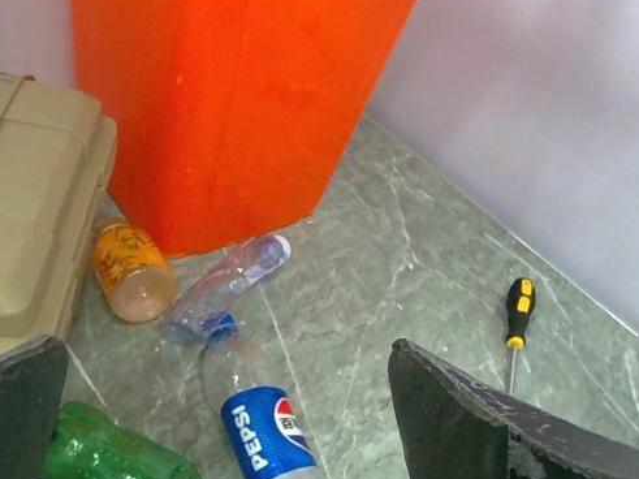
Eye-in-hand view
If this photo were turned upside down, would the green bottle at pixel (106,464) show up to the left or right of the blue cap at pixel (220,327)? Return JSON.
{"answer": "right"}

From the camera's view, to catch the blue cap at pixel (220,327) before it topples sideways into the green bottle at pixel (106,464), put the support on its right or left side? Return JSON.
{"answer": "left"}

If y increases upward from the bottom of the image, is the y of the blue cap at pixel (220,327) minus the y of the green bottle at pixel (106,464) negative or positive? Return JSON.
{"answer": "positive"}

